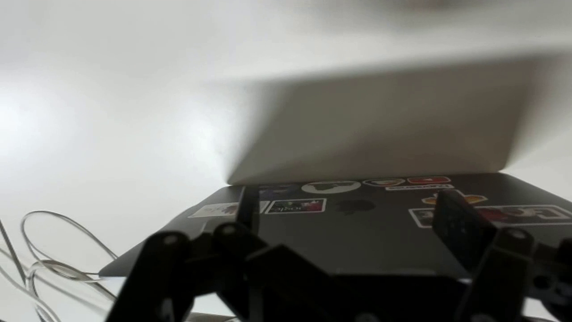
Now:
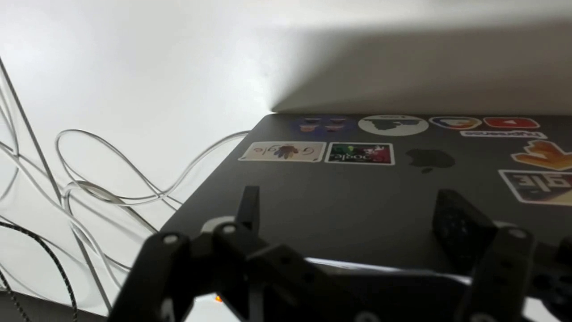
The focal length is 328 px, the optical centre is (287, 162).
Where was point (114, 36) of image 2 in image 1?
[80, 126]
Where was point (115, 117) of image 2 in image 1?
[81, 197]
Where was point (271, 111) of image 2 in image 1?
[226, 183]
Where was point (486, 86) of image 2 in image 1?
[405, 151]
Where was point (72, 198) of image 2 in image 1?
[37, 278]
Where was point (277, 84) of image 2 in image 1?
[230, 160]
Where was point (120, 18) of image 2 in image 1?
[85, 111]
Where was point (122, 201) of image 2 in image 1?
[89, 277]
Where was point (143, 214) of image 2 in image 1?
[111, 289]
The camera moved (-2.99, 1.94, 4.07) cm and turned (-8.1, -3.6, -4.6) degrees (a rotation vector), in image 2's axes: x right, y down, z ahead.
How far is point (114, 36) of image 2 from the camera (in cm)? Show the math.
Match in image 1: (80, 126)
Lens distortion: small
With the camera's turn undone = (80, 126) rotated by (8.1, 3.6, 4.6) degrees = (108, 65)
Shift in y = 65 - 36 = 29 px
Pixels from centre = 65 - 162 = -97 px
Depth = (focal length * move down - pixels from centre * move ahead) / shift = (328 * 1.94 - (-97) * 4.07) / 29 = (636.32 - (-394.79)) / 29 = 1031.11 / 29 = 35.6 cm
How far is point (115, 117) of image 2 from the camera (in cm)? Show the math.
Match in image 1: (81, 197)
Lens distortion: small
With the camera's turn undone = (81, 197) rotated by (8.1, 3.6, 4.6) degrees = (109, 135)
Shift in y = 135 - 117 = 18 px
Pixels from centre = 135 - 162 = -27 px
Depth = (focal length * move down - pixels from centre * move ahead) / shift = (328 * 1.94 - (-27) * 4.07) / 18 = (636.32 - (-109.89)) / 18 = 746.21 / 18 = 41.5 cm
